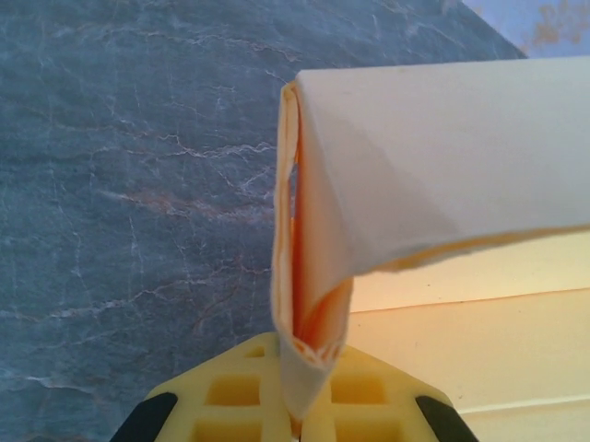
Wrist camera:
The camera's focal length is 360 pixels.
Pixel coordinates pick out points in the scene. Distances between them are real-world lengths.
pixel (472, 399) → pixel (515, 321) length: 0.034 meters
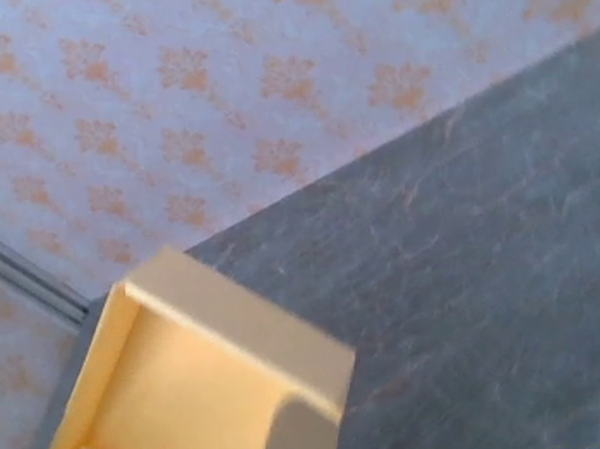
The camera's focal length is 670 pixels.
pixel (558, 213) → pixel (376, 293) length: 0.138 meters
